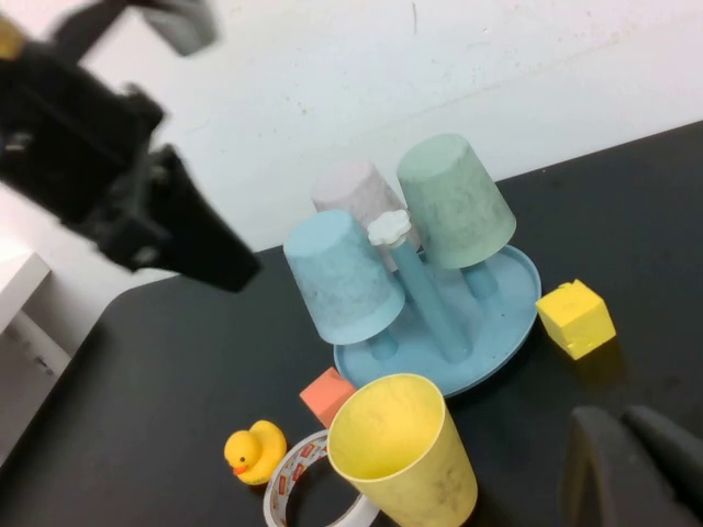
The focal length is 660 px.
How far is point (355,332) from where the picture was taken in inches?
About 19.1 in
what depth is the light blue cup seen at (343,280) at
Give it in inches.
About 18.1 in
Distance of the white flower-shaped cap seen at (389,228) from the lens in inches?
About 17.2 in
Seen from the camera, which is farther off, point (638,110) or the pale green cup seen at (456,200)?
Point (638,110)
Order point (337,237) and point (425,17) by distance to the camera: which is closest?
Point (337,237)
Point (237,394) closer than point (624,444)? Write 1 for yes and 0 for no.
0
